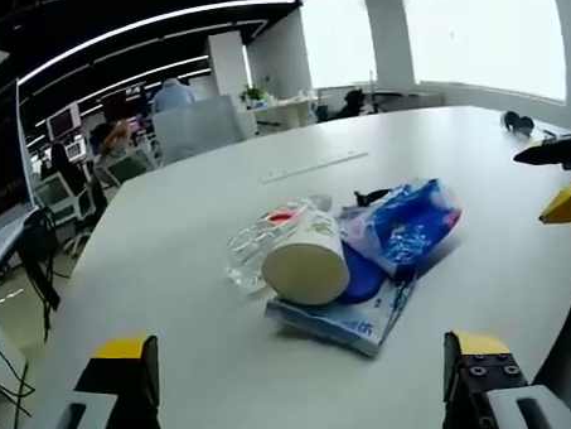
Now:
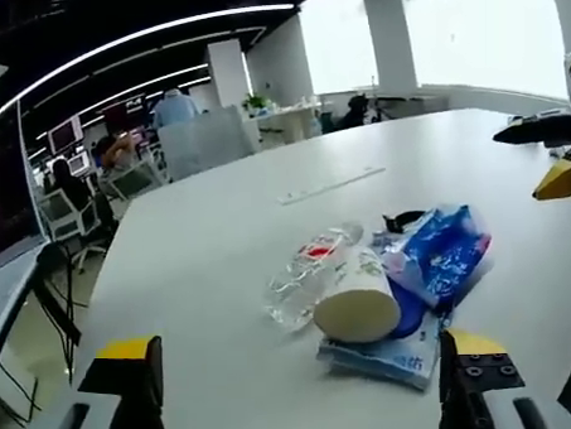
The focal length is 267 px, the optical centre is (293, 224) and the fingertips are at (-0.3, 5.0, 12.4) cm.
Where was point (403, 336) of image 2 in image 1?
[358, 301]
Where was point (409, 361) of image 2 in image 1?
[359, 326]
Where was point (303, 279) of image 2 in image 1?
[260, 240]
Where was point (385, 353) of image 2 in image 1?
[335, 316]
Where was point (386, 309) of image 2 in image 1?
[334, 269]
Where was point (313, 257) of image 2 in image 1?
[274, 222]
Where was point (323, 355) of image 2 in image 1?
[270, 311]
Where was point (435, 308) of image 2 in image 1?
[394, 276]
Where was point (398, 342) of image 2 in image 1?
[351, 307]
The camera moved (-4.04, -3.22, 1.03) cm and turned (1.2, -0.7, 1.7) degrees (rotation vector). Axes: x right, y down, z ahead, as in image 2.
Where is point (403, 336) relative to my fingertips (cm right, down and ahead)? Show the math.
Match in image 1: (358, 301)
Lens distortion: too large to triangulate
Estimated depth ~ 22.7 cm
Right of the camera ~ 10.7 cm
Down from the camera ~ 10.8 cm
From the fingertips = (right, down, depth) - fingertips = (10.7, 10.8, 22.7) - (-0.3, 5.0, 12.4) = (11.0, 5.8, 10.3) cm
Between the fingers? no
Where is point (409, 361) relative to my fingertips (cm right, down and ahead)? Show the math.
Match in image 1: (359, 326)
Lens distortion: too large to triangulate
Estimated depth ~ 19.8 cm
Right of the camera ~ 10.3 cm
Down from the camera ~ 12.1 cm
From the fingertips = (right, down, depth) - fingertips = (10.3, 12.1, 19.8) - (-0.3, 5.0, 12.4) = (10.6, 7.1, 7.4) cm
Between the fingers? no
